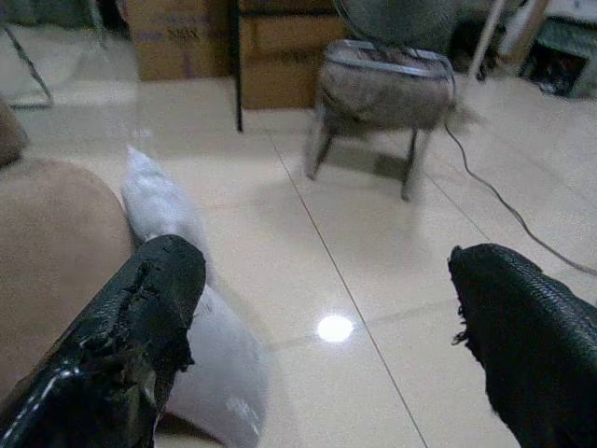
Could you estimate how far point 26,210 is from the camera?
0.639 metres

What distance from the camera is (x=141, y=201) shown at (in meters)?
0.713

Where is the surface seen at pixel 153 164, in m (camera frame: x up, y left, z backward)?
(0.122, 0.300, -0.805)

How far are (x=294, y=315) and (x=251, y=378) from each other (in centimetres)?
29.4

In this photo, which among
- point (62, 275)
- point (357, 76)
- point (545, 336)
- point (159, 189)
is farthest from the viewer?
point (357, 76)

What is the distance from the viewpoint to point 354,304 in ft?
3.313

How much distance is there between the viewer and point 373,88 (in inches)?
44.52

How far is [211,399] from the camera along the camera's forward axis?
0.611 meters

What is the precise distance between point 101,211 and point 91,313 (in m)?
0.696

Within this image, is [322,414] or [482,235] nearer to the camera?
[322,414]

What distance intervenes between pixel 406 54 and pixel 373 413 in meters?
1.117

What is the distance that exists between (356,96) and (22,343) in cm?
100.5

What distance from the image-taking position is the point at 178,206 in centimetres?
72.9

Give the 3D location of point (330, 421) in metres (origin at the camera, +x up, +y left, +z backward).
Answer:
(-0.416, -0.074, -0.799)

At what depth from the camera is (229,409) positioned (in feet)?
2.102

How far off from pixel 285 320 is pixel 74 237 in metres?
0.532

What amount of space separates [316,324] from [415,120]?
26.47 inches

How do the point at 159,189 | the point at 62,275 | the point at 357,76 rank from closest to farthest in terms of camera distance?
the point at 62,275 → the point at 159,189 → the point at 357,76

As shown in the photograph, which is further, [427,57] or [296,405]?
[427,57]

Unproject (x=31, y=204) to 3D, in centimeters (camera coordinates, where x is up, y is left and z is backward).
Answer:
(3.1, 45.0, -65.2)

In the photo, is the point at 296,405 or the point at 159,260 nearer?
the point at 159,260

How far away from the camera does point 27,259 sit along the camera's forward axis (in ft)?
1.831

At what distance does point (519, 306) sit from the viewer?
7.2 centimetres
